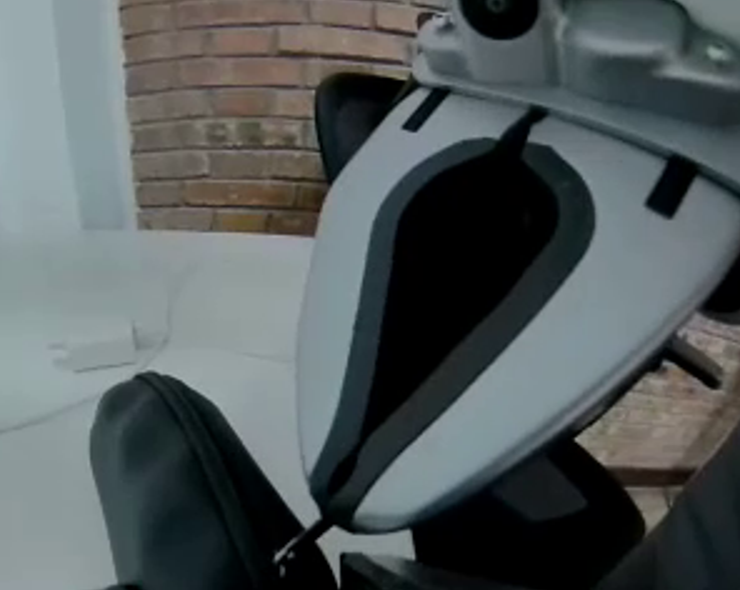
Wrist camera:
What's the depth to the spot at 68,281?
around 35.9 cm
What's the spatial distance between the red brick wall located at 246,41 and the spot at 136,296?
around 56.2 cm
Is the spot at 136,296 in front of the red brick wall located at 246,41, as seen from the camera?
yes
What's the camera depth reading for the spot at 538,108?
around 9.8 cm
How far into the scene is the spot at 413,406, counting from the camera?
around 7.8 cm
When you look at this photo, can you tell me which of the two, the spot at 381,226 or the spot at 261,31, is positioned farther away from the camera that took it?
the spot at 261,31
